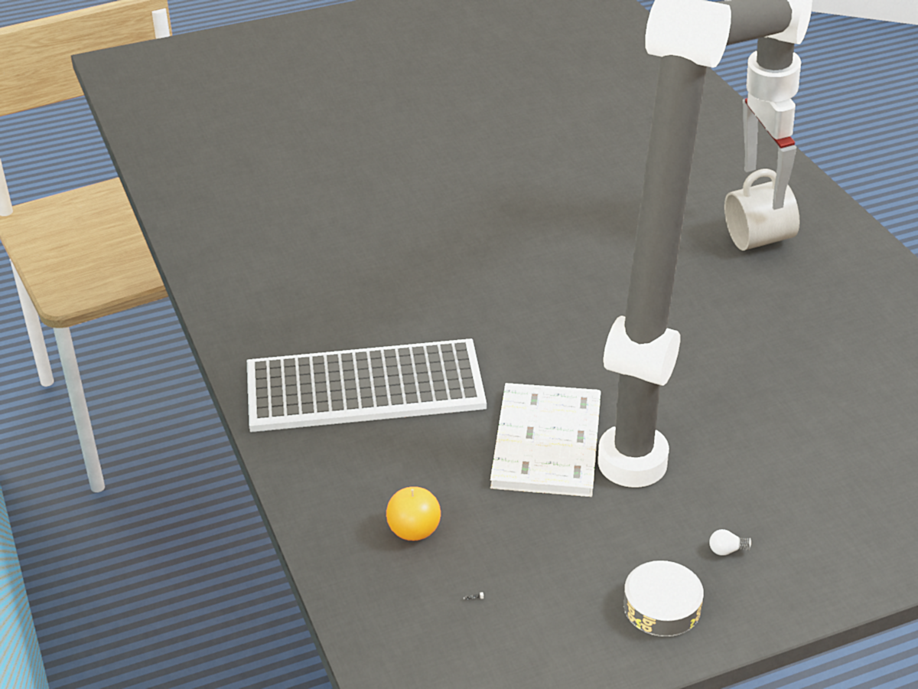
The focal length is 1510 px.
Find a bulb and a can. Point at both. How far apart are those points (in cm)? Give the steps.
Bulb: at (727, 543), depth ≈ 171.9 cm
Can: at (663, 598), depth ≈ 164.2 cm
Offset in the image plane ≈ 9.7 cm
Depth offset = 171.9 - 164.2 = 7.7 cm
Total distance = √(offset in the image plane² + depth offset²) = √(9.7² + 7.7²) = 12.4 cm
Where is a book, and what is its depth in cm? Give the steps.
Location: (546, 440)
Opposite edges: (498, 435), (595, 443)
Span in pixels = √((595 - 498)² + (443 - 435)²) = 97 px
Actual span ≈ 12.0 cm
Depth = focal length · actual span / span in pixels = 1510 · 12.0 / 97 = 186.8 cm
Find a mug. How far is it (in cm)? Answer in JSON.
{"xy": [759, 213], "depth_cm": 213.6}
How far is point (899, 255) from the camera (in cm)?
218.4
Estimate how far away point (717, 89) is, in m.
2.557
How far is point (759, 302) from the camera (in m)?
2.101
